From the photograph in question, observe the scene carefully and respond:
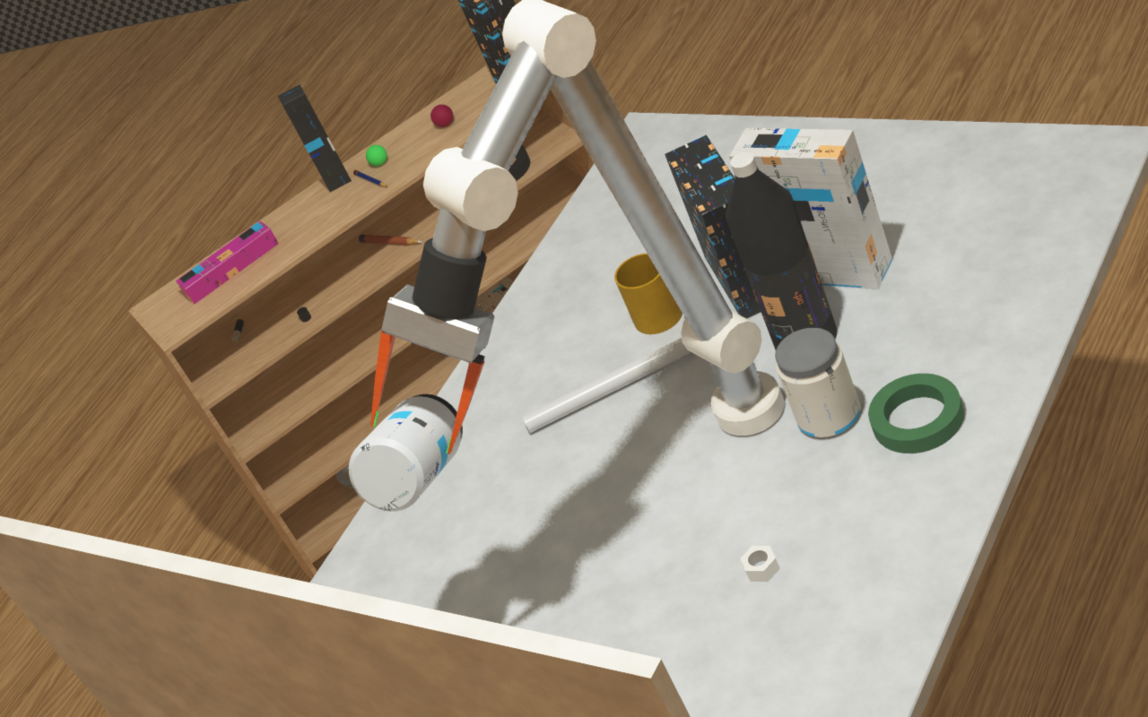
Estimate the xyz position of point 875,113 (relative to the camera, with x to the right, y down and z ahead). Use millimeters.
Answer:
(703, -572, 4295)

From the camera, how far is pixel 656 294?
255.2cm

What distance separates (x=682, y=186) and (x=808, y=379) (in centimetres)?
38.0

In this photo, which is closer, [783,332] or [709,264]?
[783,332]

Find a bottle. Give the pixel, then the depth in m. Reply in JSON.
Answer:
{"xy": [776, 253], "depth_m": 2.333}

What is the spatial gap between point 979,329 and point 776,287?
0.270 meters

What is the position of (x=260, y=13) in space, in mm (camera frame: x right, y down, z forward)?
(-977, -1075, 5746)

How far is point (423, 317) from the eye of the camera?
1.989m

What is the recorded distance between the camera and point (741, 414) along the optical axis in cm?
236.9

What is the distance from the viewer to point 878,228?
2.488 metres

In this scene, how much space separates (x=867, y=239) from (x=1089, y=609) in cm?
98.5

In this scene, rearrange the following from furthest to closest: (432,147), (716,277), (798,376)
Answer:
(432,147)
(716,277)
(798,376)

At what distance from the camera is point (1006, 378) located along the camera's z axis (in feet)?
7.560

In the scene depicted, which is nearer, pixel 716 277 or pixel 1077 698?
pixel 716 277

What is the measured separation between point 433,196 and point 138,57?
412.4 cm

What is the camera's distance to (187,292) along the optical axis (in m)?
3.295

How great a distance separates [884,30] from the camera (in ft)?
14.852

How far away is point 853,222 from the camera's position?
7.979ft
